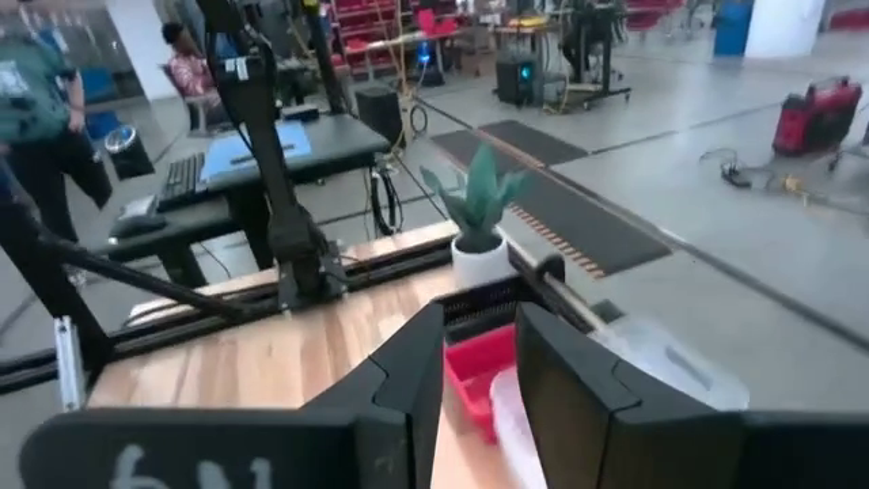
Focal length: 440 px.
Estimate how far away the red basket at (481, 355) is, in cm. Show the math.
Real span ~ 12.8 cm
Edge pixels: (478, 336), (483, 439)
Span in the image = sqrt((483 - 478)**2 + (439 - 336)**2) = 103 px
Distance from the camera = focal length * real span / span in the image = 440 * 12.8 / 103 = 54.7 cm
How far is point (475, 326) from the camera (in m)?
0.685
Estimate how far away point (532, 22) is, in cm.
508.3
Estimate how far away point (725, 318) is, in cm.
205.0
